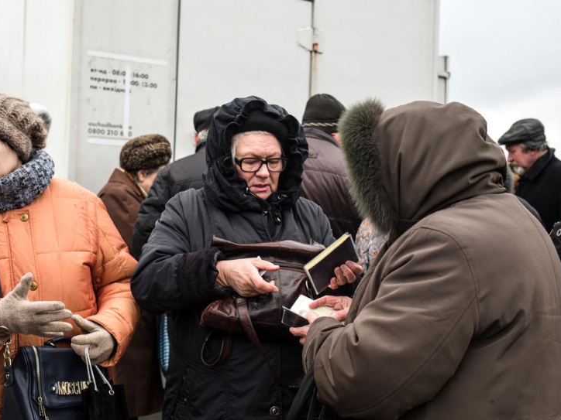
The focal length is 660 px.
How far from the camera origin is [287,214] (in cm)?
274

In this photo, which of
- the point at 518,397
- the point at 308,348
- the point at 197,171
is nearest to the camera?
the point at 518,397

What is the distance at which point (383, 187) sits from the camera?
1.89 meters

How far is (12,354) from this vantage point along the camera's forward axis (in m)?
2.33

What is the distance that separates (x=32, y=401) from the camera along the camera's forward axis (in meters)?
2.21

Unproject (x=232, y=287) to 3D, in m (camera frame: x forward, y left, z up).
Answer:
(2.35, 0.17, -0.28)

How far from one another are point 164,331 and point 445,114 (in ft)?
8.80

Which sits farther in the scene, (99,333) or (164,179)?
(164,179)

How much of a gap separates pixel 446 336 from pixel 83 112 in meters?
3.15

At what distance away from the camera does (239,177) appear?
264 cm

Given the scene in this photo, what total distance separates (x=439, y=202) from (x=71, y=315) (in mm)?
1298

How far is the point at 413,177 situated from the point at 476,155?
0.56 feet

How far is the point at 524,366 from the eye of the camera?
5.36 ft

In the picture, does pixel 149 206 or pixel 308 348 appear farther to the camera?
pixel 149 206

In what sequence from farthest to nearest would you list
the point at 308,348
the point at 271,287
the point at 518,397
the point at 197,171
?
the point at 197,171
the point at 271,287
the point at 308,348
the point at 518,397

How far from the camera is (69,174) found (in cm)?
409

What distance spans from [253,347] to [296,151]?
84cm

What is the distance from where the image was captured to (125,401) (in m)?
2.47

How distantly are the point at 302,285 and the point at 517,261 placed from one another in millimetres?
921

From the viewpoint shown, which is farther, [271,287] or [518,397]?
[271,287]

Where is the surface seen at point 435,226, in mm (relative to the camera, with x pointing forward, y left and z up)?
(1676, -389, -41)

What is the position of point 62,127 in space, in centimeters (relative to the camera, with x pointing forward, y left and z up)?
(408, 137, 52)

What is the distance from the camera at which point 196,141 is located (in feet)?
14.4
